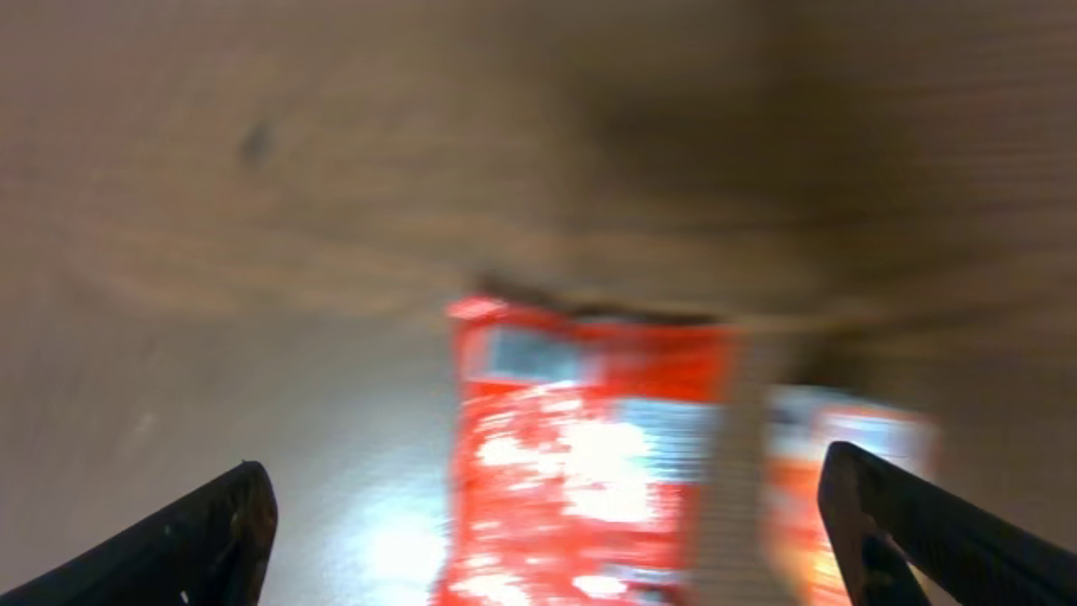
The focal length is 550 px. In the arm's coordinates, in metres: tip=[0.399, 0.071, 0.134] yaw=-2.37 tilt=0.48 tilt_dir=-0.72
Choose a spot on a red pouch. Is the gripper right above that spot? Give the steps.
Red pouch: at (593, 414)
Going straight down, the gripper lands at: (547, 407)
Error right in the image ~ 0.018 m
Error up in the image ~ -0.002 m
Image right, in the arm's axes = (cos(yaw), sin(yaw)) = (cos(-2.37), sin(-2.37)) = (-0.717, -0.697)
Image up, in the arm's axes = (-sin(yaw), cos(yaw)) = (0.697, -0.717)
Move = error right * image right + error up * image up = 0.018 * (-0.717, -0.697) + (-0.002) * (0.697, -0.717) = (-0.014, -0.011) m
New position = tip + move = (0.399, 0.071) + (-0.014, -0.011) = (0.385, 0.060) m
Length of the move = sqrt((-0.014)**2 + (-0.011)**2) = 0.018 m
Lined up (within 0.02 m)? 0.018 < 0.02, so yes
